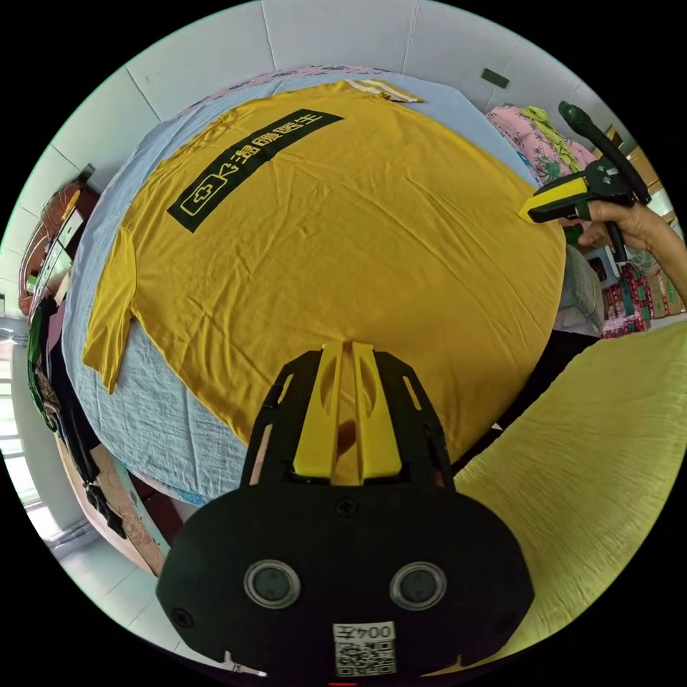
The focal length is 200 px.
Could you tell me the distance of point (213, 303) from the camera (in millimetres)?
237

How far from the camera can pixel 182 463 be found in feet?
0.734

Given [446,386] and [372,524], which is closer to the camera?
[372,524]

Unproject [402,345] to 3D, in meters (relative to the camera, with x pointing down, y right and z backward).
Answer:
(-0.004, 0.068, -0.233)

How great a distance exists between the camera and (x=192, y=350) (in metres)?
0.231

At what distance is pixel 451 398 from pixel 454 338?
75mm

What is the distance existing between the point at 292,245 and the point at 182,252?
196mm

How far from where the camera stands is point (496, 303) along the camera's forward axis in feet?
0.774

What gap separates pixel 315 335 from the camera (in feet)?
0.768

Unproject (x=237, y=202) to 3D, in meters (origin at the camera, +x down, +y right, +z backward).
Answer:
(-0.237, -0.173, -0.249)

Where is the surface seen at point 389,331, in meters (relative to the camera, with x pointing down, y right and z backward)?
(-0.020, 0.052, -0.234)

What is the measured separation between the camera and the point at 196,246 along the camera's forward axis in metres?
0.244

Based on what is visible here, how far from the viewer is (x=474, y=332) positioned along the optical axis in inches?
9.18

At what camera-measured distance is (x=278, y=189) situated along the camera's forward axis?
249 mm

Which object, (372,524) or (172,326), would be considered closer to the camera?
(372,524)

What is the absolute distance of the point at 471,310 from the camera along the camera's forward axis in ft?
0.771

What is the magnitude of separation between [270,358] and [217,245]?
194mm

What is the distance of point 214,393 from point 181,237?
271 millimetres

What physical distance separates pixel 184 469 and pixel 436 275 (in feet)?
1.539

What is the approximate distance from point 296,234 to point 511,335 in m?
0.334

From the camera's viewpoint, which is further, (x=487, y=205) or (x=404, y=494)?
(x=487, y=205)
